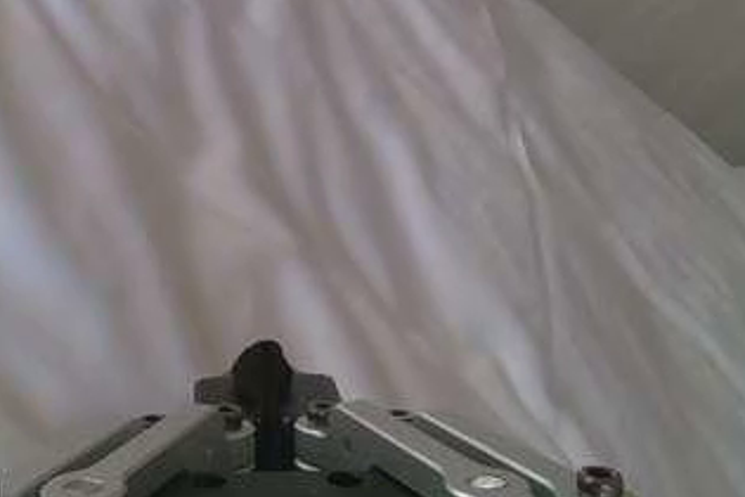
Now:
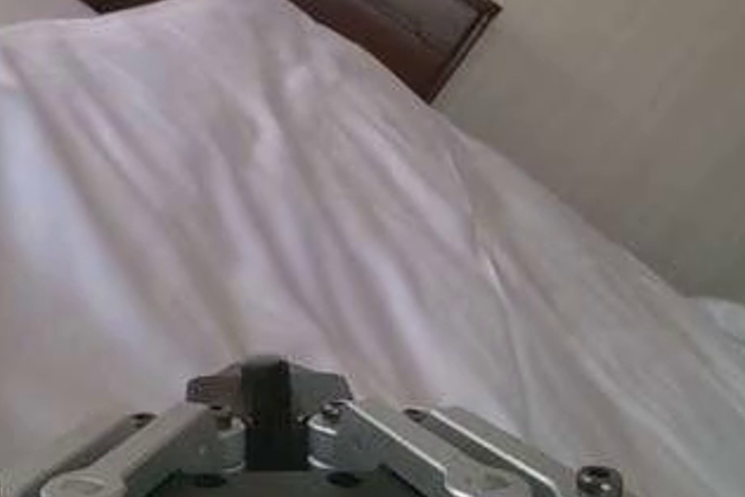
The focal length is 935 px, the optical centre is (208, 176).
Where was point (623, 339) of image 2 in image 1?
[664, 222]
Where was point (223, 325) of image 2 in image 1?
[157, 238]
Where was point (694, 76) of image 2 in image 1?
out of view
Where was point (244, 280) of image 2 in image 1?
[204, 168]
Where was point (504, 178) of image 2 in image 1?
[546, 36]
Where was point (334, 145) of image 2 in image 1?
out of view
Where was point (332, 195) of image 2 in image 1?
[338, 57]
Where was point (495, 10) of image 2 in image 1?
out of view
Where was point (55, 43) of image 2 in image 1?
out of view
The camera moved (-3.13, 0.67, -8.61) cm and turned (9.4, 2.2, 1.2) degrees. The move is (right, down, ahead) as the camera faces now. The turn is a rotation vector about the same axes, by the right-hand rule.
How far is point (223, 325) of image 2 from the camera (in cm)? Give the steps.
Match in image 1: (157, 238)
Lens distortion: small
With the camera's turn undone = (157, 238) rotated by (-9.4, -2.2, -1.2) degrees = (122, 397)
Parallax in x = 122 − 223 = -101 px
Pixels from centre = 122 − 208 = -86 px
Depth = (focal length × move right − pixels from centre × move ahead) / parallax = (935 × (-3.13) − (-86) × (-8.61)) / (-101) = (-2926.55 − 740.46) / (-101) = -3667.01 / (-101) = 36.3 cm
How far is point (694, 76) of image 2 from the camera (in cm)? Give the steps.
Match in image 1: out of view, so can't triangulate
Depth ≈ 339.3 cm
